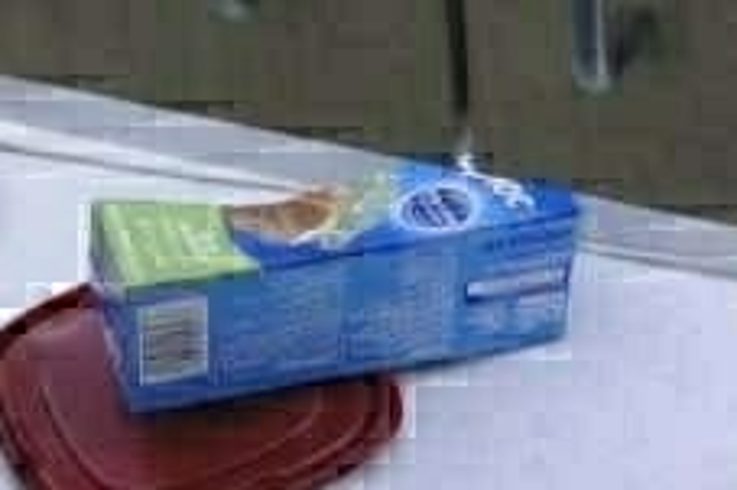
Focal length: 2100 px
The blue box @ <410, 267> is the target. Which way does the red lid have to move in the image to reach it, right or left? right
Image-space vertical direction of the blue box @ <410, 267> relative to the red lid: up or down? up
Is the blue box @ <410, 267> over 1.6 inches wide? yes
